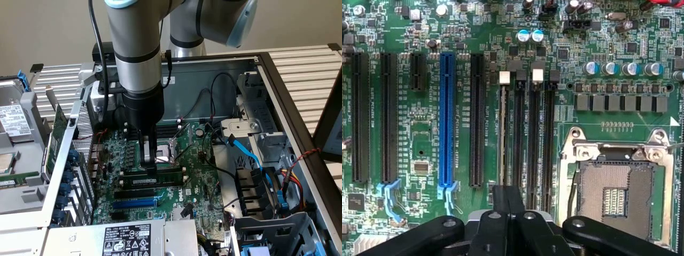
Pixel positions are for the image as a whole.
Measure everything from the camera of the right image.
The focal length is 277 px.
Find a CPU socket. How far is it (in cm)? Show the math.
Pixel: (618, 189)
Edges: (558, 181), (672, 187)
Span in pixels = sqrt((672 - 558)^2 + (187 - 181)^2) = 114 px
Actual span ≈ 7.7 cm
Distance = focal length * actual span / span in pixels = 277 * 7.7 / 114 = 18.7 cm
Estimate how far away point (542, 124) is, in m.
0.189
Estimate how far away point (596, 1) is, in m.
0.185
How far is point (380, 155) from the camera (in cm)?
19.2
